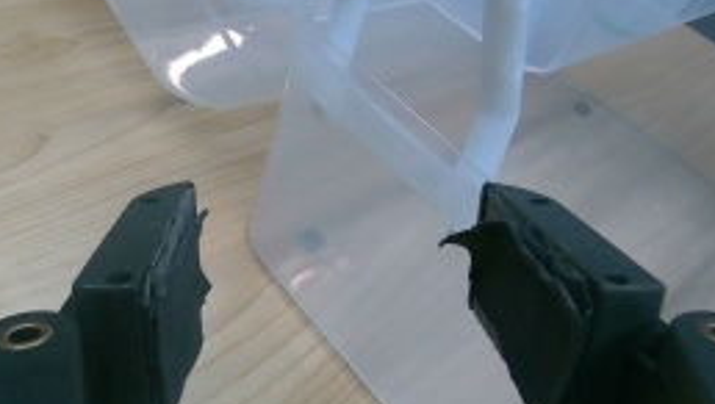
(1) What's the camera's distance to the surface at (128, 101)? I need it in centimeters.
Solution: 29 centimeters
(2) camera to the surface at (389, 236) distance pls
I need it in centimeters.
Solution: 21 centimeters
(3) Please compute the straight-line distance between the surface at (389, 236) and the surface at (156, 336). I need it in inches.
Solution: 5 inches
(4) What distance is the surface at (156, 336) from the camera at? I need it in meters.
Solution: 0.08 meters
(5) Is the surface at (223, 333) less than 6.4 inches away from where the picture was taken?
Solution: no
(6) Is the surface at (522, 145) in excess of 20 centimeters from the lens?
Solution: yes
